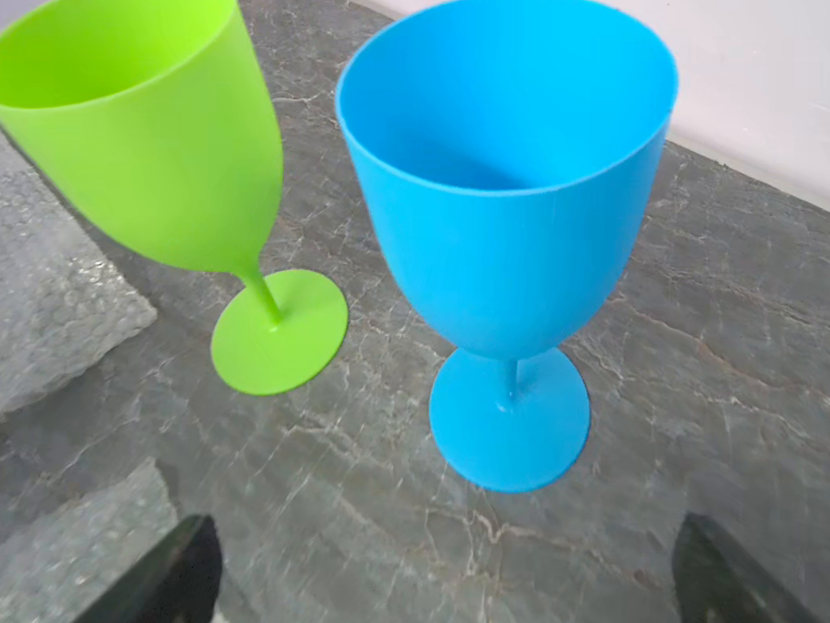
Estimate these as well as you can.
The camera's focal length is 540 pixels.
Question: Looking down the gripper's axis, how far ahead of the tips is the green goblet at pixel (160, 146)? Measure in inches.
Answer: The along-axis distance from the fingertips to the green goblet at pixel (160, 146) works out to 3.7 inches.

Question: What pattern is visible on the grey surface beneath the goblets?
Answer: The surface has a marbled pattern of irregular, lighter vein-like lines.

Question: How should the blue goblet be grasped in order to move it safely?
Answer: It should be held gently around the bowl or by the stem and kept level so that it does not tip over.

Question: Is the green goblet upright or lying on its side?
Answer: Standing upright

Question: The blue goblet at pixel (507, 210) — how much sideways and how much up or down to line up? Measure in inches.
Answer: Aligning the claw with the blue goblet at pixel (507, 210) in the tool frame takes 0.5 inches right and 1.8 inches up.

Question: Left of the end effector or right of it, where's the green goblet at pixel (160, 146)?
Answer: With the gripper as reference, the green goblet at pixel (160, 146) sits to the left.

